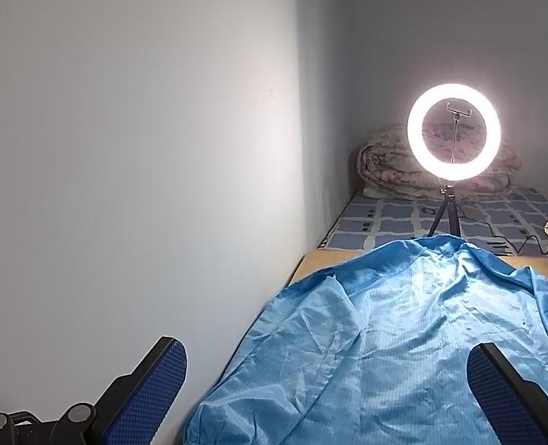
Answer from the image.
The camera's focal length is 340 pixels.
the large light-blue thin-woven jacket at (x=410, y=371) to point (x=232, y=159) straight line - 46.0 cm
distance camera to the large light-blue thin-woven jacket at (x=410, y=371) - 46.4 cm
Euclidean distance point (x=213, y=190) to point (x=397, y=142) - 105.9 cm
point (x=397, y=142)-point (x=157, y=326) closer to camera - point (x=157, y=326)
